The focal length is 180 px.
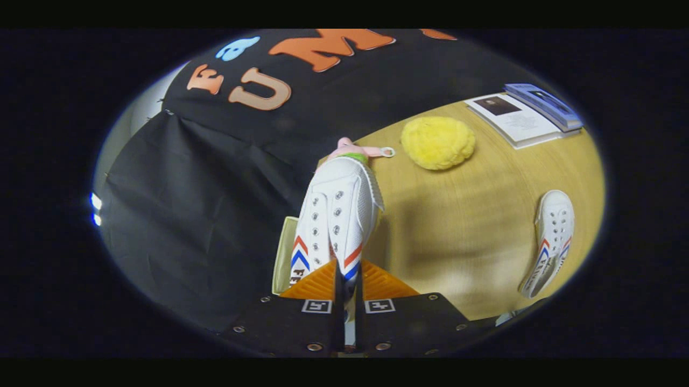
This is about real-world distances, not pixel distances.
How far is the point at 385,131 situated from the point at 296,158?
692mm

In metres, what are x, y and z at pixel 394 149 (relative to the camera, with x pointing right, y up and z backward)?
(0.143, 0.187, -0.532)

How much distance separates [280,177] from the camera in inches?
43.48

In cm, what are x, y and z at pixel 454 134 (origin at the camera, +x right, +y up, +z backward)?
(22.0, 16.0, -30.0)

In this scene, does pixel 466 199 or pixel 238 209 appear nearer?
pixel 466 199

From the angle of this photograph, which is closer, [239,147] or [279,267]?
[279,267]

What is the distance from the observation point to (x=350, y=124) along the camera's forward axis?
799 millimetres

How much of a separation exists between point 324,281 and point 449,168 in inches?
15.47

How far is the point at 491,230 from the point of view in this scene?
0.252 metres

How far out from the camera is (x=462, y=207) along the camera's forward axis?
314mm

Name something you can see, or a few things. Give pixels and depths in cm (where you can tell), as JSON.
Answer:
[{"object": "ring", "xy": [391, 152]}, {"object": "blue book", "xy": [543, 105]}, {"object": "storage box", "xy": [284, 253], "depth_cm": 41.7}, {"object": "fluffy yellow round cushion", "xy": [437, 142], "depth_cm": 32.1}, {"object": "booklet", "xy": [512, 120]}, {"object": "white canvas shoe", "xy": [336, 215]}]

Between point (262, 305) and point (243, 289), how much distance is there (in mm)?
1118

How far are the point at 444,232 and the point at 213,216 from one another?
3.491 feet

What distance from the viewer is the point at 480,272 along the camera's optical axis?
0.780ft

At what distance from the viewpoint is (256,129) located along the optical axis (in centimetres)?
81.3

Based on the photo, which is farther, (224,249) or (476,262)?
(224,249)

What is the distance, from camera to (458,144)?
298 mm

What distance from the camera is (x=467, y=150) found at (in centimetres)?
30.0
